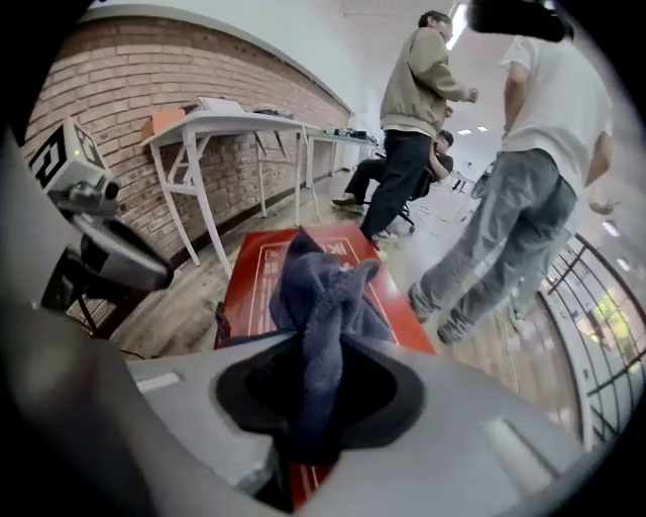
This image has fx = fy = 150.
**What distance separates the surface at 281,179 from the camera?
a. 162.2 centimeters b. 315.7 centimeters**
a. 162.2 centimeters

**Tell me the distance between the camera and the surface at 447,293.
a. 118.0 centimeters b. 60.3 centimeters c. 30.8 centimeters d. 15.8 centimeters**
b. 60.3 centimeters

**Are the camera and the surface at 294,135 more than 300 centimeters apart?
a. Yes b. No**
b. No

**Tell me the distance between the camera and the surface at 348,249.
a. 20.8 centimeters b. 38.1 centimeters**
a. 20.8 centimeters

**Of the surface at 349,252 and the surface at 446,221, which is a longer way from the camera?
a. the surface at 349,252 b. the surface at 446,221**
b. the surface at 446,221

